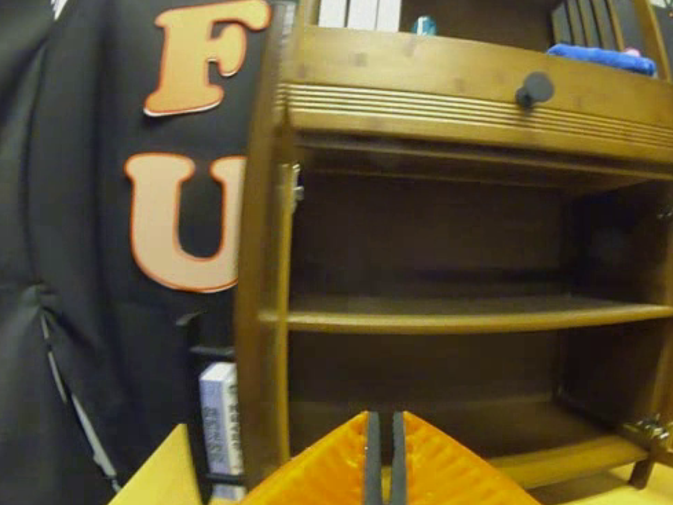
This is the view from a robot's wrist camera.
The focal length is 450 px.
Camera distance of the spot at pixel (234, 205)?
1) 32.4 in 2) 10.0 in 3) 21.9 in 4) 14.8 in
1) 32.4 in
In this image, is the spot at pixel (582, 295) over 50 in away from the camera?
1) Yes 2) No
2) No
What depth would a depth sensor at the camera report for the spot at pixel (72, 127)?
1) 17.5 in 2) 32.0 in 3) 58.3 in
2) 32.0 in
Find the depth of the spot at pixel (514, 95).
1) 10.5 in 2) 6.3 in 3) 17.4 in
3) 17.4 in
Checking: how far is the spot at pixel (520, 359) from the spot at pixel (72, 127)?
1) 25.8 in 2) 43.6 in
2) 43.6 in
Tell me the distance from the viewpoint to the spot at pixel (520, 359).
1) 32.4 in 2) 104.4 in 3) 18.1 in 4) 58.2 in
1) 32.4 in
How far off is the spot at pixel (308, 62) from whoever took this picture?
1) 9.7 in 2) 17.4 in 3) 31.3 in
2) 17.4 in
